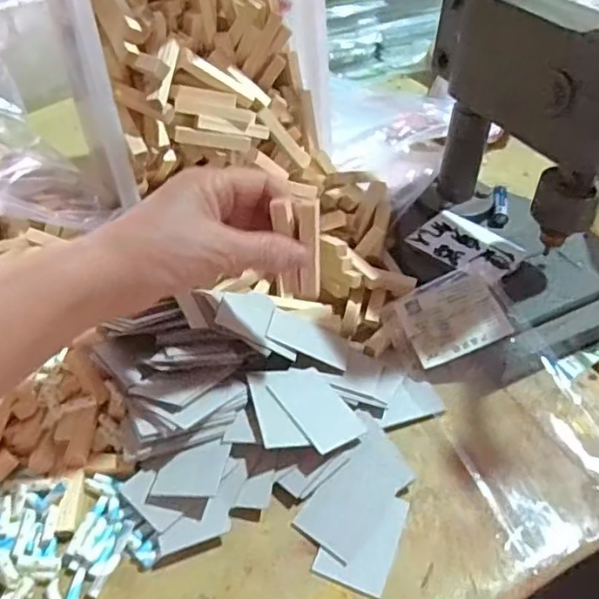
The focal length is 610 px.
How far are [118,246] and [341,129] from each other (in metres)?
0.362

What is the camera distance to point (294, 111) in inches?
20.98

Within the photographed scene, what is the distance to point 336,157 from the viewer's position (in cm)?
59.4

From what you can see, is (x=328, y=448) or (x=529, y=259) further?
(x=529, y=259)

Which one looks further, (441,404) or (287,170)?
(287,170)

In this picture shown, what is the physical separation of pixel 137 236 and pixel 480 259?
0.906 ft

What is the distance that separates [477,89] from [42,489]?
16.13 inches

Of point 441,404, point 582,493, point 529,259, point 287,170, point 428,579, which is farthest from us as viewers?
point 287,170

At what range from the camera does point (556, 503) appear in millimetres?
373

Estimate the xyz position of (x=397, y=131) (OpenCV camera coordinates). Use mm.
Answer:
(96, -164, 597)

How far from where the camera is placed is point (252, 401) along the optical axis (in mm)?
386

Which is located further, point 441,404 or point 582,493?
point 441,404

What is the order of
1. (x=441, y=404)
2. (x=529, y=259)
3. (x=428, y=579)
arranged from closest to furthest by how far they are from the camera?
1. (x=428, y=579)
2. (x=441, y=404)
3. (x=529, y=259)

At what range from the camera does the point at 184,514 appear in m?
0.351

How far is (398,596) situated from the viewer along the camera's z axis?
33.2 cm

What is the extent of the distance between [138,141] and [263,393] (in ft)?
0.659

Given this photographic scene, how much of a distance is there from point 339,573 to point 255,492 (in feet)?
0.217

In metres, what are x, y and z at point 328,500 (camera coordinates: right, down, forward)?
(0.018, 0.121, 0.368)

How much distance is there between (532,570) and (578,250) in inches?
10.50

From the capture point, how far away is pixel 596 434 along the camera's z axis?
1.336 feet

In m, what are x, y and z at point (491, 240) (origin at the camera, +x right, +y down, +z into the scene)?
(0.156, -0.048, 0.496)

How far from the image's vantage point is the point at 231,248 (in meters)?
0.335

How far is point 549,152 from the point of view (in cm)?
42.7
